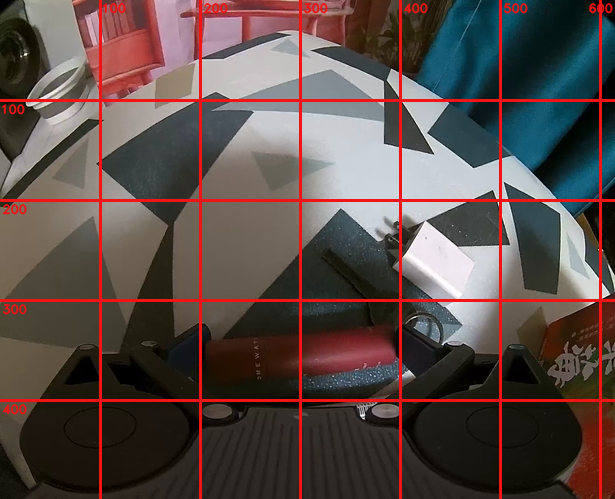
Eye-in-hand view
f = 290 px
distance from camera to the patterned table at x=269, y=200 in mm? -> The camera is 194 millimetres from the patterned table at x=269, y=200.
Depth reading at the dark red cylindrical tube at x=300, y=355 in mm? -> 128 millimetres or so.
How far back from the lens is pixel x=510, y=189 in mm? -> About 243 millimetres.
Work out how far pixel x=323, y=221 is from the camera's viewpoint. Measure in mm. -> It's 191 millimetres away.
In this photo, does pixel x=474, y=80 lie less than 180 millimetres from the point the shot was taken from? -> no
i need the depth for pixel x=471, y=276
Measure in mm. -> It's 189 millimetres away.
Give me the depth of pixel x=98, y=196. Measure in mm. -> Estimated at 179 millimetres.
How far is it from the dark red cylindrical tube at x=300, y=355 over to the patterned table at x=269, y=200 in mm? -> Just about 110 millimetres.
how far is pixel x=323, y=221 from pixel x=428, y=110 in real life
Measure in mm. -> Estimated: 216 millimetres.
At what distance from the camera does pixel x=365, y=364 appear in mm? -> I'd say 133 millimetres.
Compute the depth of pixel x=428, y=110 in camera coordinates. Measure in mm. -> Approximately 278 millimetres.
